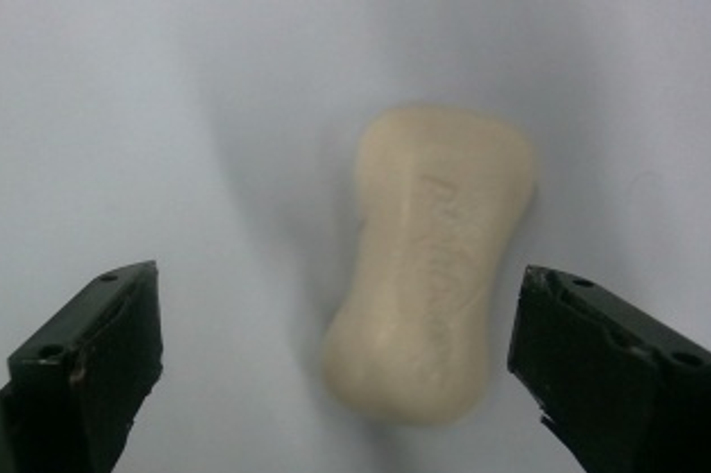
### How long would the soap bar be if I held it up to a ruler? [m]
0.091

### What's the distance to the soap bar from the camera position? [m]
0.130

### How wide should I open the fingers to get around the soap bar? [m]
0.039

